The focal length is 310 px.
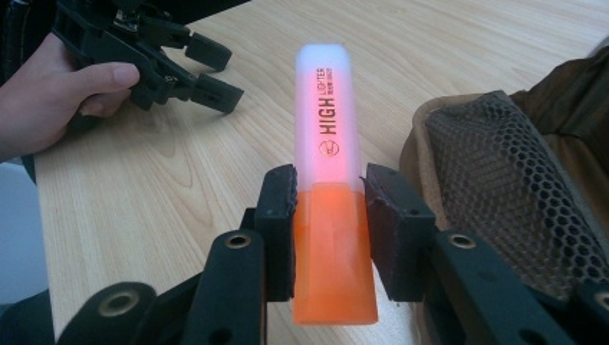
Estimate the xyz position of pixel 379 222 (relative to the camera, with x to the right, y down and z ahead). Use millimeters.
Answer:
(21, 14, 85)

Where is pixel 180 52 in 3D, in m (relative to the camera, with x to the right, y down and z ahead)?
(-0.139, -0.134, 0.349)

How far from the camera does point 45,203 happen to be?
9.17 inches

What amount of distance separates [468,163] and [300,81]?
9.3cm

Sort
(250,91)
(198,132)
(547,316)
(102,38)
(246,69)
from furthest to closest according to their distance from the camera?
(246,69) > (250,91) > (198,132) > (102,38) > (547,316)

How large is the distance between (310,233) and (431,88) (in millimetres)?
230

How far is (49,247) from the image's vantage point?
206mm

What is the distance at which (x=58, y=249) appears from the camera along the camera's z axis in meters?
0.205

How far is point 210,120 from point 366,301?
231mm

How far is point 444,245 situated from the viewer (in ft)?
0.224

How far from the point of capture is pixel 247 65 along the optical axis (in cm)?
32.8

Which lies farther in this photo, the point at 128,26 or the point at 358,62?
the point at 358,62

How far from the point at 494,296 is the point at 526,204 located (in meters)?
0.098

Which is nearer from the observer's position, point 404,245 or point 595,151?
point 404,245

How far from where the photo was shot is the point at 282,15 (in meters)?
0.397

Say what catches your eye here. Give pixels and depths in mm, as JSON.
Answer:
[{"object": "orange highlighter", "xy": [326, 178], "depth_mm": 101}]

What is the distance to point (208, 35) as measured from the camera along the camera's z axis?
0.381 metres

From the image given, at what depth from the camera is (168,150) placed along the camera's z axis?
256 millimetres
